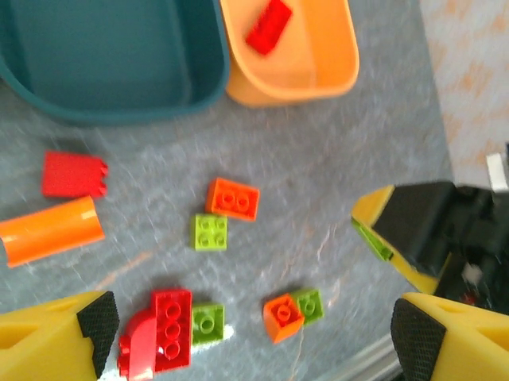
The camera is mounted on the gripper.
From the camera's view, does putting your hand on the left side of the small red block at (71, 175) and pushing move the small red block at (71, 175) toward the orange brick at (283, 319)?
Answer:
yes
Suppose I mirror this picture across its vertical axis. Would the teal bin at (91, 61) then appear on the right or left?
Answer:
right
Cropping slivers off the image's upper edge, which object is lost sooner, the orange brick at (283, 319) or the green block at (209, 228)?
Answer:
the green block
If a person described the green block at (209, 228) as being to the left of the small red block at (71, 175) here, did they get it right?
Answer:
no
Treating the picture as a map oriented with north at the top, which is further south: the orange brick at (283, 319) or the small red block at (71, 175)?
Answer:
the orange brick
